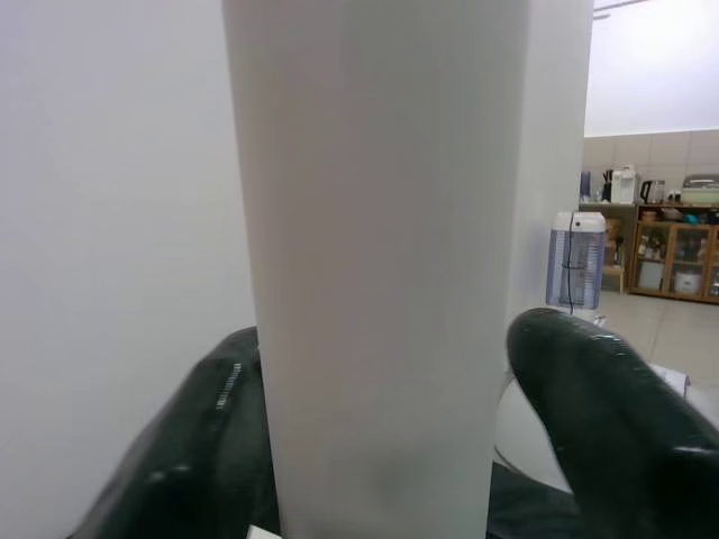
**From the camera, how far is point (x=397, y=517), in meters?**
0.069

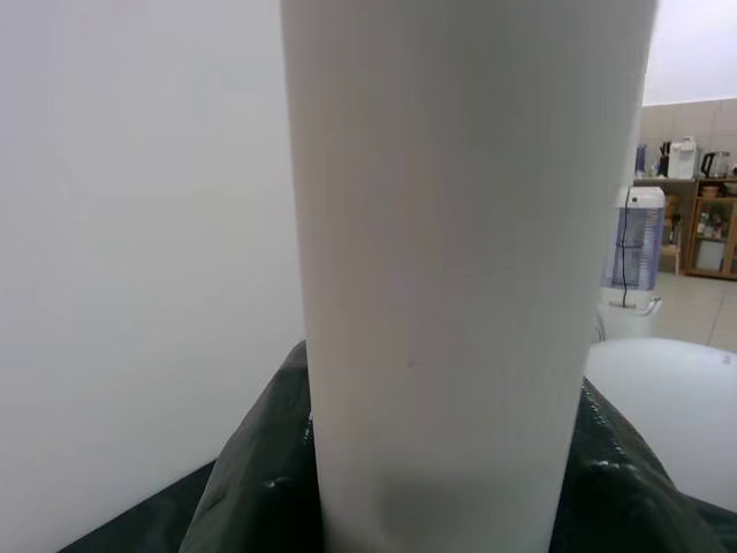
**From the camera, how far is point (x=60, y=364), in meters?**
0.422

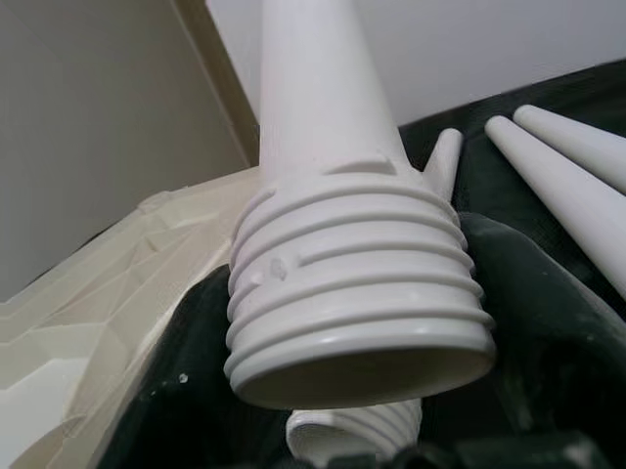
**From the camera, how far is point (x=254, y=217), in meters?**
0.068

